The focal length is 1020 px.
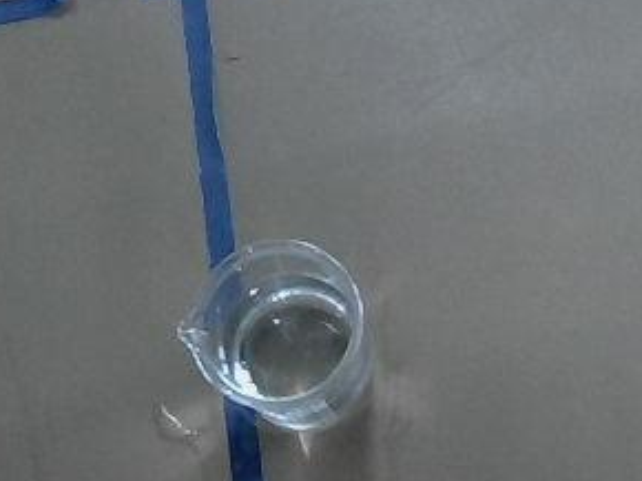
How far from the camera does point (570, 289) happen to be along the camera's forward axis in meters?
0.342

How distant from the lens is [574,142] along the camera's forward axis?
35.7 cm

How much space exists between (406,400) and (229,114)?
12.3 centimetres

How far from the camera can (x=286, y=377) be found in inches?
13.47

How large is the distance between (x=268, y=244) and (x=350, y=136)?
50 mm

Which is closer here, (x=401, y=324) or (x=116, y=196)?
(x=401, y=324)

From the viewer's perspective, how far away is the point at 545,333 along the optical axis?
13.32 inches

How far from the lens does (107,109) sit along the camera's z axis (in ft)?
1.263

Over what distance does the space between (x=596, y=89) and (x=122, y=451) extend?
0.207 metres

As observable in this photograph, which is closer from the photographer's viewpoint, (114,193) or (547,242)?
(547,242)

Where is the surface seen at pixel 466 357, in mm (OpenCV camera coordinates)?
(49, 39, 340)

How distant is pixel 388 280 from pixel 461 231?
31 mm

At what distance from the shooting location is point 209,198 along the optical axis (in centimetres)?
36.9

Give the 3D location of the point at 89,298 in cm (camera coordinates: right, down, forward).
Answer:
(-8.1, 2.0, 36.3)

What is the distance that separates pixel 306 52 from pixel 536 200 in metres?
0.101

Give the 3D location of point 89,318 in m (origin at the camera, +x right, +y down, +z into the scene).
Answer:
(-0.081, 0.027, 0.361)

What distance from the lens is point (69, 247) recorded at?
0.370 m

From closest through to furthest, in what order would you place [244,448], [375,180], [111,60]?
[244,448], [375,180], [111,60]

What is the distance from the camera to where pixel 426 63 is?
0.374 metres

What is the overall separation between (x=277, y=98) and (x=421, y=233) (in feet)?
0.244

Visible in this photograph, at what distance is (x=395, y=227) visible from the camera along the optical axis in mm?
357

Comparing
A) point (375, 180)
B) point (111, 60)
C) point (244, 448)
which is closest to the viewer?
point (244, 448)
